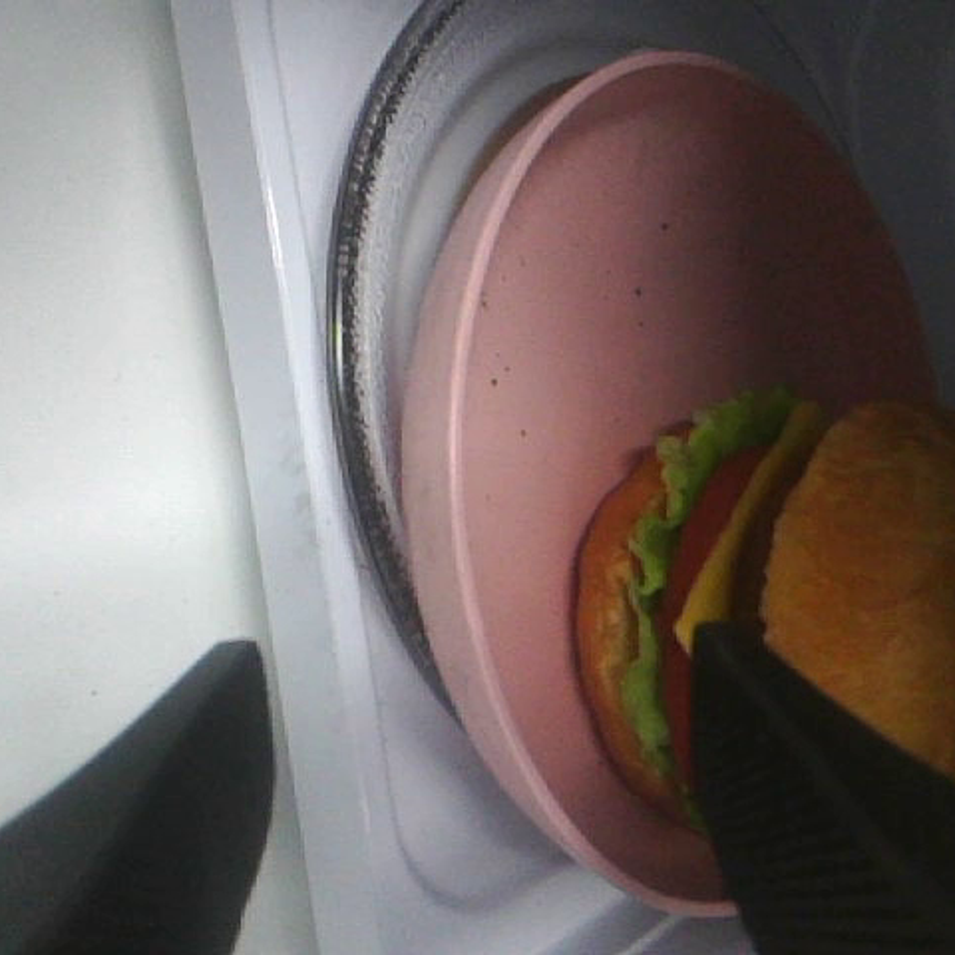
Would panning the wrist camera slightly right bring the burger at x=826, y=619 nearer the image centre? yes
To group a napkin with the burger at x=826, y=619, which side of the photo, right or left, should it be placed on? right
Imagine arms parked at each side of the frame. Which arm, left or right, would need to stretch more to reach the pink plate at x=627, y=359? left
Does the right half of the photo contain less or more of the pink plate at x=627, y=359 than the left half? more
